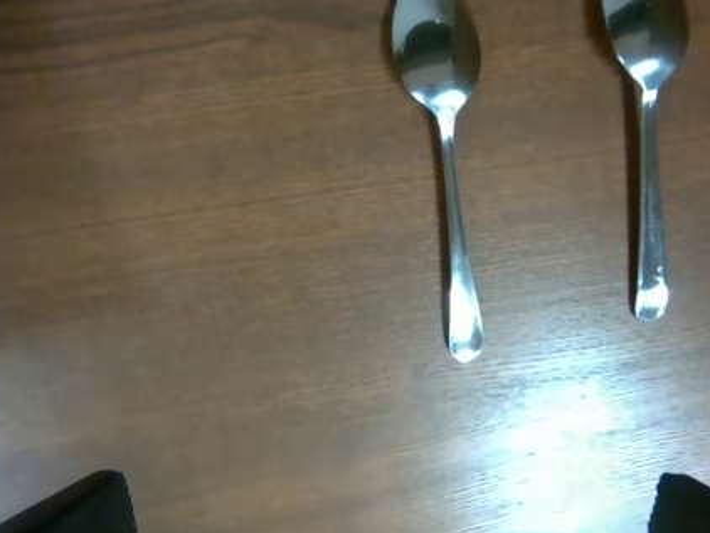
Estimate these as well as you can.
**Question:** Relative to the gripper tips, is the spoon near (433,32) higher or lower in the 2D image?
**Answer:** higher

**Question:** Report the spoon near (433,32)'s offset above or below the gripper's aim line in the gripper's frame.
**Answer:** up: 80 mm

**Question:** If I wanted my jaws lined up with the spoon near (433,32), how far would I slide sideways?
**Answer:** right: 21 mm

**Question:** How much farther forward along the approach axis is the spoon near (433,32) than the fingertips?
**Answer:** 214 mm

